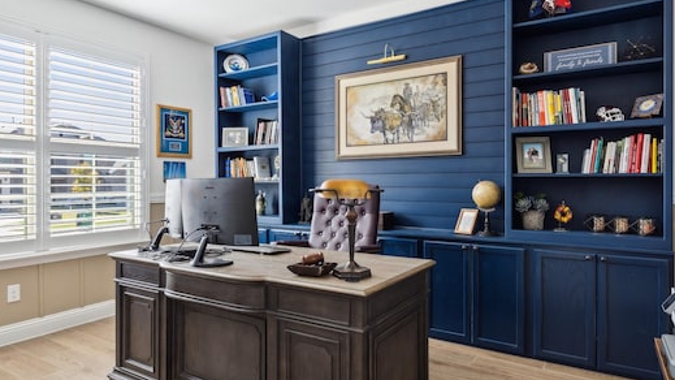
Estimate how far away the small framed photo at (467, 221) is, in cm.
331.6
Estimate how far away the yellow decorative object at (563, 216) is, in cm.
306.0
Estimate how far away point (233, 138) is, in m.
4.695
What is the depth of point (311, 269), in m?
1.927
